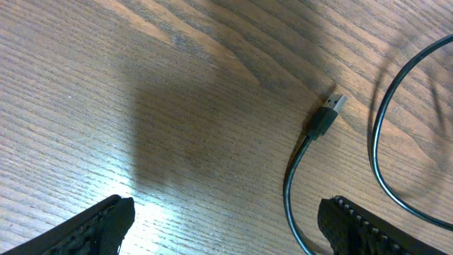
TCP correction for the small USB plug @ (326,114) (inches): right: 2.6 and up: 0.5
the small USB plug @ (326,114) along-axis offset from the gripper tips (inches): 2.8
